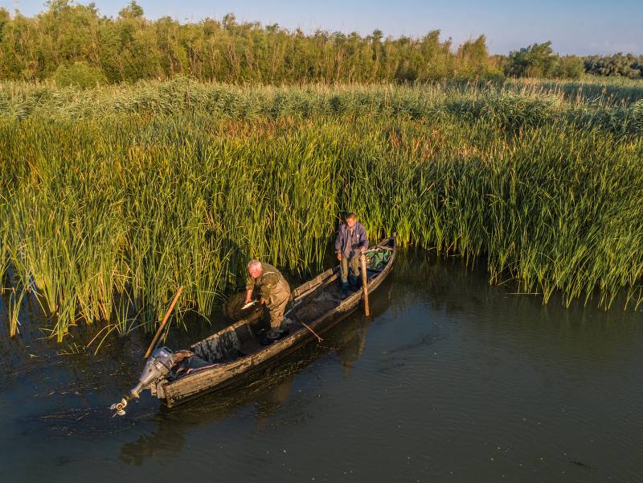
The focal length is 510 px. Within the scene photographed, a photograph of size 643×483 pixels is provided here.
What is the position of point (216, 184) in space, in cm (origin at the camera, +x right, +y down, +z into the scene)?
(-197, -106, 960)

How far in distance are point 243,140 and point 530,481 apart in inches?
353

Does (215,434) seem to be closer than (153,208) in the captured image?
Yes

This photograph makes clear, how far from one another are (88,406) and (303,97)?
53.0ft

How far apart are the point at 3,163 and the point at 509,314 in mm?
11816

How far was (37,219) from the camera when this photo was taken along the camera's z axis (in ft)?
25.8

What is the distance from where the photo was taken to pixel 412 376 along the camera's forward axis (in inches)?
298

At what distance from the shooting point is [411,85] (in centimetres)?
2920

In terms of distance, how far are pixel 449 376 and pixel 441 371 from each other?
157mm

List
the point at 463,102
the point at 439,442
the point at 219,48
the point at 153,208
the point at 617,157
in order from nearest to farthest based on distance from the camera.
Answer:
the point at 439,442 → the point at 153,208 → the point at 617,157 → the point at 463,102 → the point at 219,48

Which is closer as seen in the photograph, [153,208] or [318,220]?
[153,208]

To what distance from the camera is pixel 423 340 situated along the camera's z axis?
866cm

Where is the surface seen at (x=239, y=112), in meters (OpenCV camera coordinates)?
(-3.08, -4.87, 19.33)

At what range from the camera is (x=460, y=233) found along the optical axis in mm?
11312

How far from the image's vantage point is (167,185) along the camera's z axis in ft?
29.7

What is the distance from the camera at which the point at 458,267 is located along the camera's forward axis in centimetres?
1152

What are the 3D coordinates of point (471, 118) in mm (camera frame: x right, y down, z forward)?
(5403, -4418, 18469)

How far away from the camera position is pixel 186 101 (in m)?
19.5

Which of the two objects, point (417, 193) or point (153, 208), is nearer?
point (153, 208)

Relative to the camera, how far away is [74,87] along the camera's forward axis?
2080 cm

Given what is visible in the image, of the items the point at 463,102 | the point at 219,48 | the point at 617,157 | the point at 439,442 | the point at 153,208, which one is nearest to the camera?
the point at 439,442

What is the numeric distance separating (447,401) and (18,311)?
7172mm

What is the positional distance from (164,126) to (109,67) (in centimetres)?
1549
